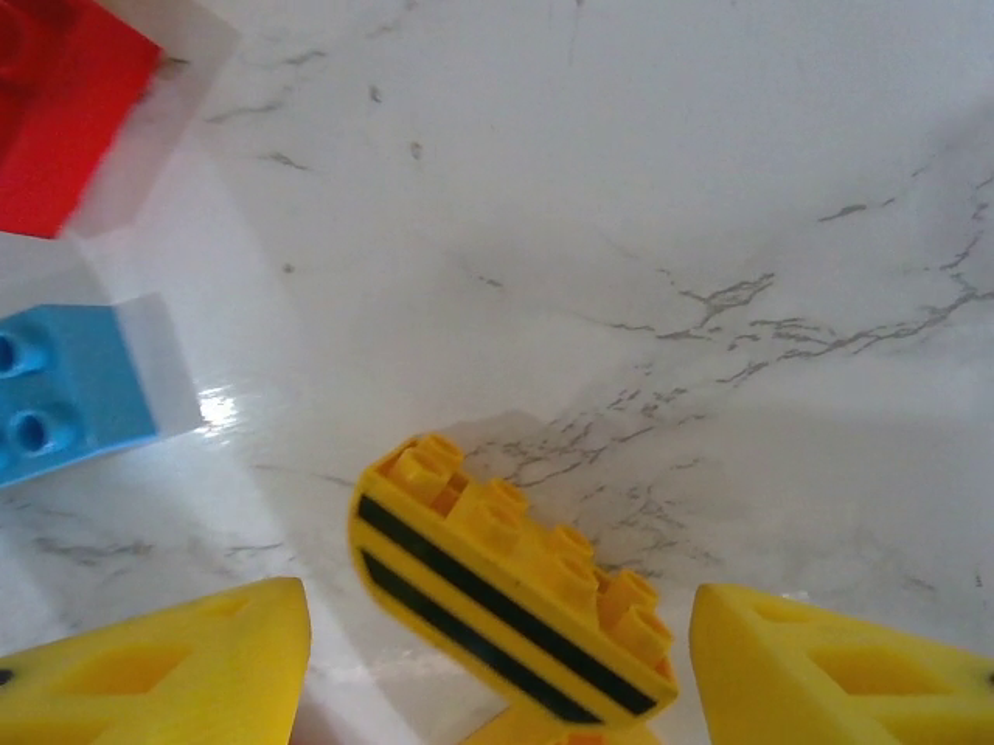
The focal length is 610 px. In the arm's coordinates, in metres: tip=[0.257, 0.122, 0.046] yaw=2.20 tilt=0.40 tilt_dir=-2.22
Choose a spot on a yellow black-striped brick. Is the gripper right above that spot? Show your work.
Yellow black-striped brick: at (513, 598)
Where the gripper would land: (505, 595)
Error right in the image ≈ 0.001 m
Error up in the image ≈ -0.001 m
Image right, in the arm's axes = (cos(yaw), sin(yaw)) = (cos(2.20), sin(2.20)) = (-0.589, 0.808)
Image up, in the arm's axes = (-sin(yaw), cos(yaw)) = (-0.808, -0.589)
Move = error right × image right + error up × image up = 0.001 × (-0.589, 0.808) + (-0.001) × (-0.808, -0.589) = (0.000, 0.001) m
New position = tip + move = (0.257, 0.122) + (0.000, 0.001) = (0.257, 0.123) m
Length of the move = √(0.000² + 0.001²) = 0.001 m
Lined up (within 0.02 m)? 0.001 < 0.02, so yes
